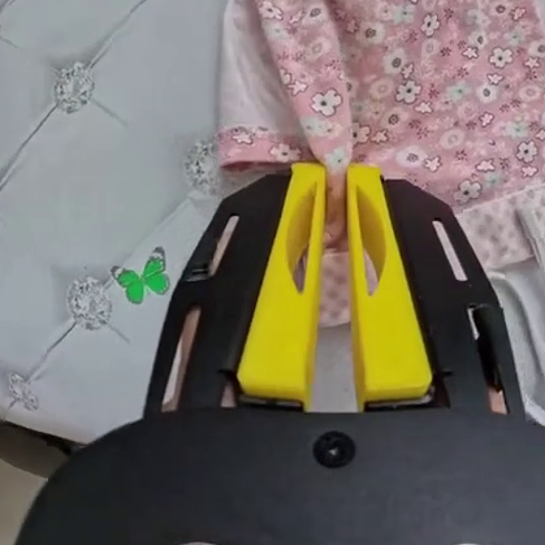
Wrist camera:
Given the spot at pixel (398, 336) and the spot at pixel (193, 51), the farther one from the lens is the spot at pixel (193, 51).
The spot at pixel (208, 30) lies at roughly 17.1 centimetres from the camera.
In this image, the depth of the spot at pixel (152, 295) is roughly 20.9 centimetres.
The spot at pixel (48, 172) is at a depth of 20.7 centimetres.
